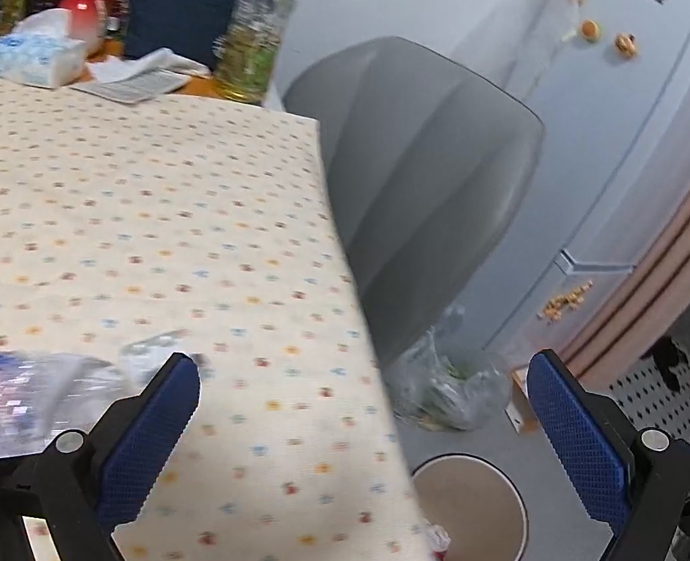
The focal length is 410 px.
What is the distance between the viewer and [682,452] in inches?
2.26

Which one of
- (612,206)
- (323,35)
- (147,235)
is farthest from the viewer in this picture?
(323,35)

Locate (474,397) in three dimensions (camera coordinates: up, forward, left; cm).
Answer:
(-31.3, 102.7, -33.7)

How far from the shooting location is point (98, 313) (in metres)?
0.242

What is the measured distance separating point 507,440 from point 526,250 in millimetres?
625

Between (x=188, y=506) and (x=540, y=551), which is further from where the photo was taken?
(x=540, y=551)

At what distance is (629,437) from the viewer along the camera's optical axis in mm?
68

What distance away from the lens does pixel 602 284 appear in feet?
3.623

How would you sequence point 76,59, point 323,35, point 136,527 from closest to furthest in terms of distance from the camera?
point 136,527 < point 76,59 < point 323,35

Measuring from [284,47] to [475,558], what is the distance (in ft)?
3.913

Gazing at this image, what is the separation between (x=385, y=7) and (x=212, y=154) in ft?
2.475

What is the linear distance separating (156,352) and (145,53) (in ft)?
1.736

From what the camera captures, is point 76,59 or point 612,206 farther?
point 612,206

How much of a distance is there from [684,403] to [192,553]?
2578 millimetres

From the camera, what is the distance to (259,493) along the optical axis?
20.5cm

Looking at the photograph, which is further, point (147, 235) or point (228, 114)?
point (228, 114)

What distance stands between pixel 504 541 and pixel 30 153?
2.837ft

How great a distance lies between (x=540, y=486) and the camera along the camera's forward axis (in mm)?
1100

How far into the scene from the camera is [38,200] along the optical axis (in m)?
0.280

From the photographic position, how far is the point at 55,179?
0.306 metres

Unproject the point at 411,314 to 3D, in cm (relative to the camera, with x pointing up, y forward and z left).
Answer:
(-5.1, 61.4, -10.0)

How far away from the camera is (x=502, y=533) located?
592mm

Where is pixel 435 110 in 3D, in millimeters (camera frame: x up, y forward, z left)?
(289, 655, -155)
